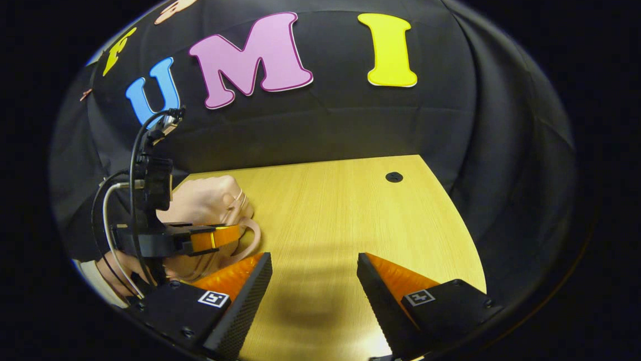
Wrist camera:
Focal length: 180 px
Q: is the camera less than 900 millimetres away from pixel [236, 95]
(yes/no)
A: yes
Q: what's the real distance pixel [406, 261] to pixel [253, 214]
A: 424 millimetres
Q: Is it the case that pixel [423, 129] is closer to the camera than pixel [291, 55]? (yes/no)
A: no
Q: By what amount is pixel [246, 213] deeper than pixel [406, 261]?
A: 140 millimetres
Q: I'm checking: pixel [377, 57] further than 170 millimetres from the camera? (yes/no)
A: yes
